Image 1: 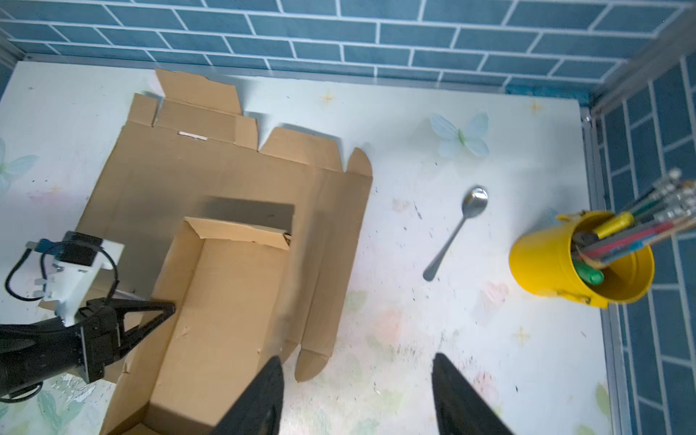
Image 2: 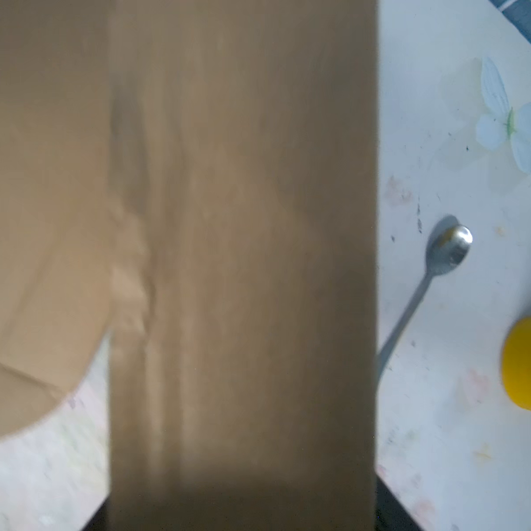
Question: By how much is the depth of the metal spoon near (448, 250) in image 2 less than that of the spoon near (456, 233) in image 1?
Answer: 13.0 cm

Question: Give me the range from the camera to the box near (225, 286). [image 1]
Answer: Approximately 39.1 cm

